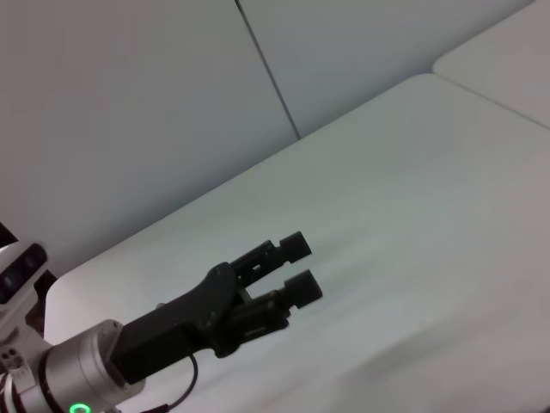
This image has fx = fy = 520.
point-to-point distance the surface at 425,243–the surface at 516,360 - 14.0 centimeters
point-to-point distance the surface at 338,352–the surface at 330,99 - 38.6 centimeters
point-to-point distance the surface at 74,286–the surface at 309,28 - 43.9 centimeters
